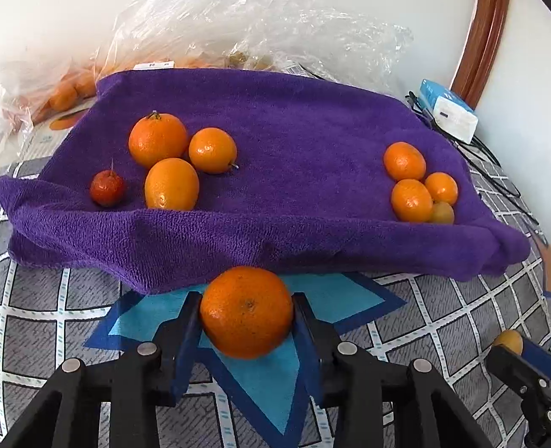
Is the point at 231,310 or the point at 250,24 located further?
the point at 250,24

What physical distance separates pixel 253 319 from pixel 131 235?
61 mm

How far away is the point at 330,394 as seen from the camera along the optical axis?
63 millimetres

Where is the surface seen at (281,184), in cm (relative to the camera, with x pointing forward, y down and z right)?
(17.8, -2.7, 0.4)

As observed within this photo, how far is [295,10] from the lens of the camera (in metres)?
0.275

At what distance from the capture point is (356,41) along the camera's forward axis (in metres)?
0.295

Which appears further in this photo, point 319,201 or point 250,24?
point 250,24

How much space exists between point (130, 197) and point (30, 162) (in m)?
0.130

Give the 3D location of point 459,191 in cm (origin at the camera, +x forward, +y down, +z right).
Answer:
(19.0, -3.0, 16.6)

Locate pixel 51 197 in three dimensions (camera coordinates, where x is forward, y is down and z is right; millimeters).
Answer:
(101, -16, -120)

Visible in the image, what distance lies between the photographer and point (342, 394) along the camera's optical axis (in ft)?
0.209

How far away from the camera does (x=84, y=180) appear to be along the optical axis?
133 mm

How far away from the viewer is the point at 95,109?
16.1 cm

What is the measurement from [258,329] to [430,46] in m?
0.606

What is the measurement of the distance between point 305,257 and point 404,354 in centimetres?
8.1

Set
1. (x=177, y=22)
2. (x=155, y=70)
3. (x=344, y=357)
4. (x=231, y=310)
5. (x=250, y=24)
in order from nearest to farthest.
(x=344, y=357) → (x=231, y=310) → (x=155, y=70) → (x=177, y=22) → (x=250, y=24)

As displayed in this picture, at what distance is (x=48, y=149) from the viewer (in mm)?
177

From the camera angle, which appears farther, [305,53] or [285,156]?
[305,53]

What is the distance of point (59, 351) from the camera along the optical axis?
8.4 cm

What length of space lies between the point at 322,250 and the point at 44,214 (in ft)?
0.454

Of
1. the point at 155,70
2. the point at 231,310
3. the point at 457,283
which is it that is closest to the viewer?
the point at 231,310

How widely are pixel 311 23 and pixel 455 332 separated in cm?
37.8

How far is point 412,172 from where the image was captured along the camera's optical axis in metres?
0.196
